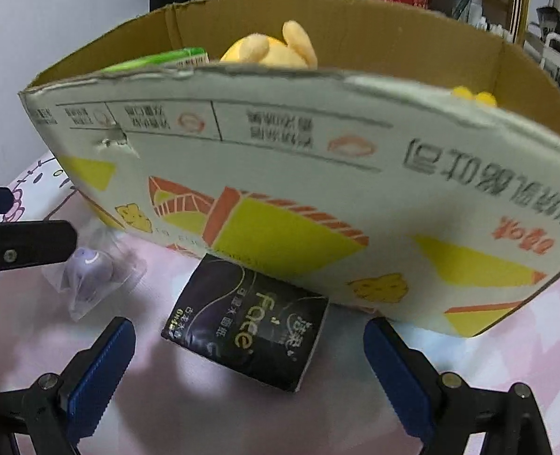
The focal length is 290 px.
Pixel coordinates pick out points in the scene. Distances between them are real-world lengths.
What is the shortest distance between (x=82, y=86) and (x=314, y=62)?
14.0 cm

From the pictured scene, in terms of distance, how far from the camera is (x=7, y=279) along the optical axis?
0.151 m

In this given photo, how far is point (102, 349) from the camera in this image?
77mm

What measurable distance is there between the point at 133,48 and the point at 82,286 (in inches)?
6.28

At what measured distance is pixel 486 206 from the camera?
60mm

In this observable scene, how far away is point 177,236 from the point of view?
5.47 inches

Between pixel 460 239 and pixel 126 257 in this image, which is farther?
pixel 126 257

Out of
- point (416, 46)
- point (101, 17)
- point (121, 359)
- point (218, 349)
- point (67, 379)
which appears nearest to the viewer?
point (67, 379)

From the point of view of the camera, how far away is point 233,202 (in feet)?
0.322

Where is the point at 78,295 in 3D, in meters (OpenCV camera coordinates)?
(-0.121, 0.041, 0.141)

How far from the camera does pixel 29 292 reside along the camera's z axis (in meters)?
0.144

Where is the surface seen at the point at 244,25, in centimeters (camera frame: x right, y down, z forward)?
(-2.1, -14.3, 16.7)

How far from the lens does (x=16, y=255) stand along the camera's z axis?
73 millimetres

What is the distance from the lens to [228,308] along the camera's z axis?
4.75 inches

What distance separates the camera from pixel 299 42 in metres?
0.150

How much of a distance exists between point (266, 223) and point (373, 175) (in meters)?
0.045

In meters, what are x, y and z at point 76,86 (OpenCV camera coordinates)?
(-0.067, -0.049, 0.071)

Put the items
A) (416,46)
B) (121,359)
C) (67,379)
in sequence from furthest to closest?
(416,46)
(121,359)
(67,379)

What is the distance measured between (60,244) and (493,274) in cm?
16.7

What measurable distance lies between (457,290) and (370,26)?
0.513 feet

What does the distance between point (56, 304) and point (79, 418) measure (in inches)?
4.88

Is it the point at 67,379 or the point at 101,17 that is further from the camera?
the point at 101,17

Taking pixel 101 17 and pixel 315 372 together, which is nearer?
pixel 315 372
